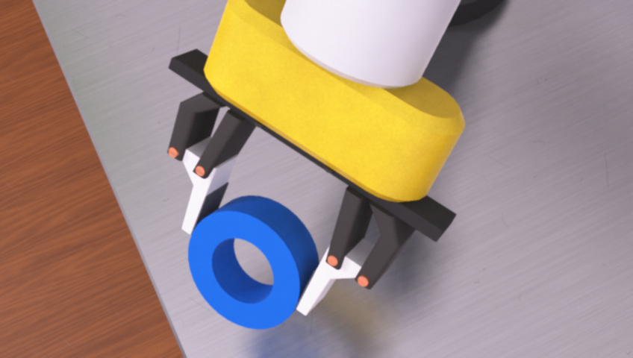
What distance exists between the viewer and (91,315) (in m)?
1.311

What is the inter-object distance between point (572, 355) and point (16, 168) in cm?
113.0

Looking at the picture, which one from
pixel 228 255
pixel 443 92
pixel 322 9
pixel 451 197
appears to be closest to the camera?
pixel 322 9

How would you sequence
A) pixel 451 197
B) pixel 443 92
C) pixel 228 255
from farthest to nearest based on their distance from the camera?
pixel 451 197
pixel 228 255
pixel 443 92

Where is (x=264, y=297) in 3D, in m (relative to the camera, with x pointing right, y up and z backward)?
(-0.023, -0.053, -0.369)

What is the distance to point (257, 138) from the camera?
1.813 feet

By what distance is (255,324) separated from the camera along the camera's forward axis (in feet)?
1.215

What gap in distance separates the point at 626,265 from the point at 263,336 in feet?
0.766

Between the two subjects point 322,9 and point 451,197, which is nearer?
point 322,9

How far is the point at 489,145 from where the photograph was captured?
1.800 feet

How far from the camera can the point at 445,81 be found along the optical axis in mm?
565

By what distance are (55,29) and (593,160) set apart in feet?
1.260

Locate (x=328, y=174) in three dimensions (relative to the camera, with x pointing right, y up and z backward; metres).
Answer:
(0.008, 0.003, -0.543)

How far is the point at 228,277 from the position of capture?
378mm

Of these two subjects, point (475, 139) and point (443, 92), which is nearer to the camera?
point (443, 92)

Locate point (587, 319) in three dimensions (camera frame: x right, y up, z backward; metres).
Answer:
(0.168, -0.087, -0.507)

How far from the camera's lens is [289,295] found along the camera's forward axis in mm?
356

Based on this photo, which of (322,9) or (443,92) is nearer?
(322,9)

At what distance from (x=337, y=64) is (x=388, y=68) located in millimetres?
18

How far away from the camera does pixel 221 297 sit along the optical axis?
0.374m

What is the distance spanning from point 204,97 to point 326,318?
0.711 ft

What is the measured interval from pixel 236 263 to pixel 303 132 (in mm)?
99

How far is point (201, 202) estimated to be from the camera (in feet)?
1.182
